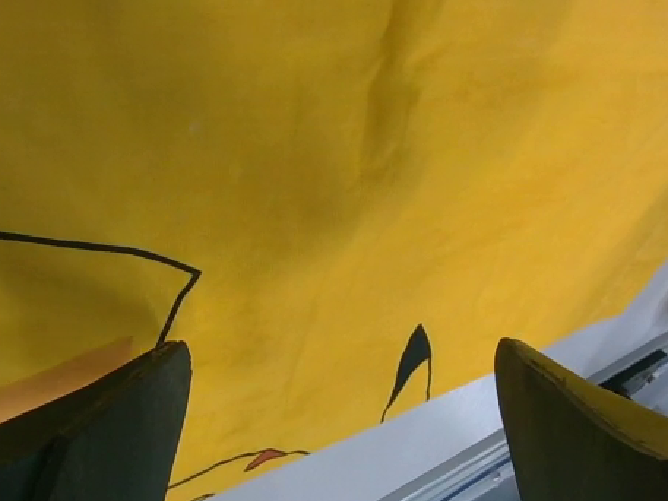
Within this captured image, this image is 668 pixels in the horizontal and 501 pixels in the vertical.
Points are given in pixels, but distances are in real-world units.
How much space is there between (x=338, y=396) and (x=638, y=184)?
173 millimetres

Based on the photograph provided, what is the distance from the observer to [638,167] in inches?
10.16

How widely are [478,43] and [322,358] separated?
12.4 cm

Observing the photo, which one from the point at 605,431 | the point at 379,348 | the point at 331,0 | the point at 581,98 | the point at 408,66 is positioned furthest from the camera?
the point at 379,348

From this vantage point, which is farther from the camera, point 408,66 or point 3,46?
point 408,66

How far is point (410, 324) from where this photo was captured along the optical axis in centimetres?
24.1

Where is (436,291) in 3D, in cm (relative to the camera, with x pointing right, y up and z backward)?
(4.2, -1.7, -23.3)

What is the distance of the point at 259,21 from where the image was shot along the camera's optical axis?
4.53 inches

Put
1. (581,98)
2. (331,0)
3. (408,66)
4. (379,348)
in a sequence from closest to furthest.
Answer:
(331,0) < (408,66) < (581,98) < (379,348)

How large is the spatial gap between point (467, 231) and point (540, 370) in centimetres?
10.4

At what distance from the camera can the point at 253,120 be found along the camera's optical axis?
12.9 cm

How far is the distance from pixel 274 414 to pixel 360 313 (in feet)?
0.19

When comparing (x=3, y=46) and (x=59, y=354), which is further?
(x=59, y=354)

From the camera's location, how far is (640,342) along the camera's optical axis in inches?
21.04

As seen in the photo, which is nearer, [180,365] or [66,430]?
[66,430]

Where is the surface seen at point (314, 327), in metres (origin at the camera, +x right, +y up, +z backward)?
(-0.007, -0.027, -0.200)

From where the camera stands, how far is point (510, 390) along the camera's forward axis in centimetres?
13.2

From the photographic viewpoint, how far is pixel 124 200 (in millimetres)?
125

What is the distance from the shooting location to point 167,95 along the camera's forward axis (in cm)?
11.5

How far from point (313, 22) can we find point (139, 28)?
3.6 centimetres

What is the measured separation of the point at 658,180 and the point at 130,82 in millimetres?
264

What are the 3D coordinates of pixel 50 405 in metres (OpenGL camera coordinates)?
(-0.049, -0.027, -0.098)

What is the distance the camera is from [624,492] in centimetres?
7.8
